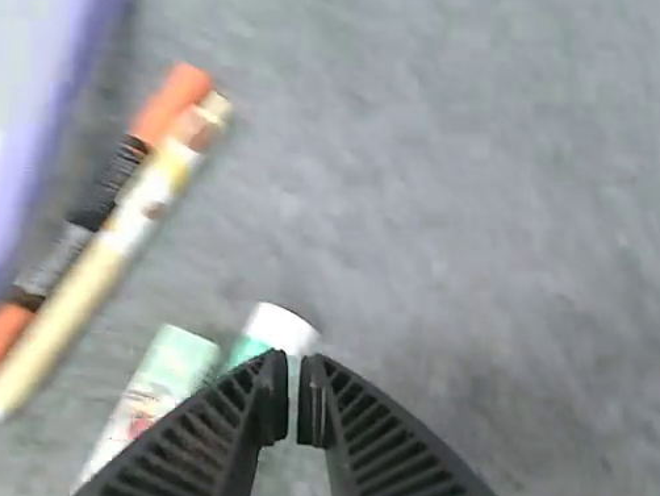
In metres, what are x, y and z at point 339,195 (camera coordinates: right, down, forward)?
(0.004, -0.021, 0.236)

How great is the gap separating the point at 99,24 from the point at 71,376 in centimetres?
15.8

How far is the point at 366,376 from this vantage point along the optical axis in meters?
0.201

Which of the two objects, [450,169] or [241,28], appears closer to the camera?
[450,169]

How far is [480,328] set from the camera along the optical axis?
210 mm

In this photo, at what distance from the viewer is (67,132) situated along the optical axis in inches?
9.77

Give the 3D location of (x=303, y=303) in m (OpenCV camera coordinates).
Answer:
(-0.010, 0.020, 0.214)

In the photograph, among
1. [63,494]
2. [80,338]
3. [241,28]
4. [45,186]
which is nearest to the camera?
[63,494]

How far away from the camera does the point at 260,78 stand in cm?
26.4

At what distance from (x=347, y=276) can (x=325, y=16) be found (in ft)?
0.443

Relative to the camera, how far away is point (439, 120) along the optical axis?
0.836 feet

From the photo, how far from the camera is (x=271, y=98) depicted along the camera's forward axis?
0.850ft

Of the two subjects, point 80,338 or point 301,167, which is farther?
point 301,167

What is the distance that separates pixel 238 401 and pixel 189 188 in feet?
0.452

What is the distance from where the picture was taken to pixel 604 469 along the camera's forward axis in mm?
186

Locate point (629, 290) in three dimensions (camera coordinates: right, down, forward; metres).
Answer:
(0.110, 0.016, 0.218)

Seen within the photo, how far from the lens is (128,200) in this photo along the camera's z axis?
223 millimetres

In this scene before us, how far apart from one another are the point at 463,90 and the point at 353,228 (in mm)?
86

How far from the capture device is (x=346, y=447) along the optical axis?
3.87 inches

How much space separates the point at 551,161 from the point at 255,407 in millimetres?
182

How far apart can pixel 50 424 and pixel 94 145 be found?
11.3 cm

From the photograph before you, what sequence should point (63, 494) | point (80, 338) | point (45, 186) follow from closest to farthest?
1. point (63, 494)
2. point (80, 338)
3. point (45, 186)

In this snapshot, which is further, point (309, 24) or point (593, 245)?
point (309, 24)
